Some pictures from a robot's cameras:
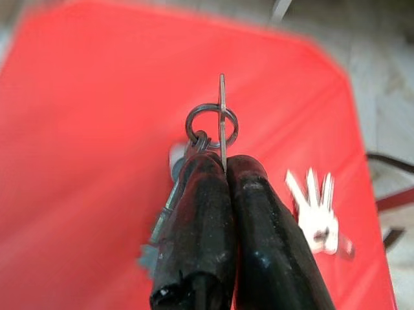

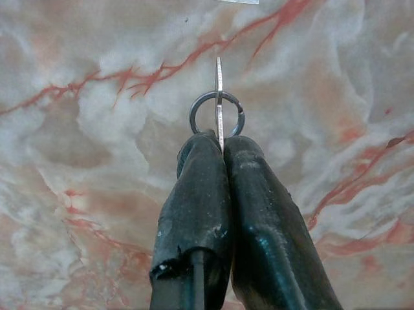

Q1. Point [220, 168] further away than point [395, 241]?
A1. No.

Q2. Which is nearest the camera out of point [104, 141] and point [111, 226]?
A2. point [104, 141]

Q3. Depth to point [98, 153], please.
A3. I'd estimate 24.1 cm.

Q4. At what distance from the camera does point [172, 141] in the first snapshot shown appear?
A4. It's about 15.4 cm away.

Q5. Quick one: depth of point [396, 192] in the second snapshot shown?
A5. About 26.7 cm.

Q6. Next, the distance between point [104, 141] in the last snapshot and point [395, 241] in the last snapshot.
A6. The distance is about 34.7 cm.

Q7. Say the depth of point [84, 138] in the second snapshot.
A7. Approximately 23.3 cm.

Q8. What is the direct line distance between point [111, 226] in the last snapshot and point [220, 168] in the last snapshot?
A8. Close to 26.0 cm.

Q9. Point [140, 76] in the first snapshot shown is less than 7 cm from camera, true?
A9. No.

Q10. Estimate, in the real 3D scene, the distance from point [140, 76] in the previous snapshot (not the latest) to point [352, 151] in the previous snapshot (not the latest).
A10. approx 15.7 cm

